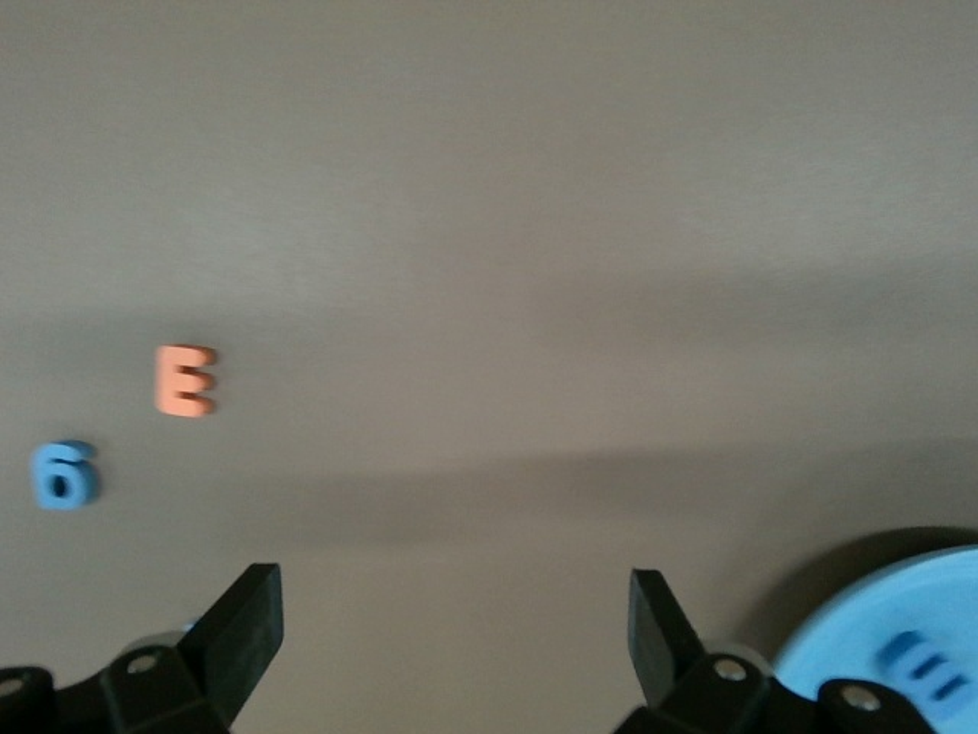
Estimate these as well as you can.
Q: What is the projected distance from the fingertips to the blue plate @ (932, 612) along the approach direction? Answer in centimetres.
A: 9.2 cm
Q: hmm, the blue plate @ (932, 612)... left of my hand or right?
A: right
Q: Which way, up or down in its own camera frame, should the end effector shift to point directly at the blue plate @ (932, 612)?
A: down
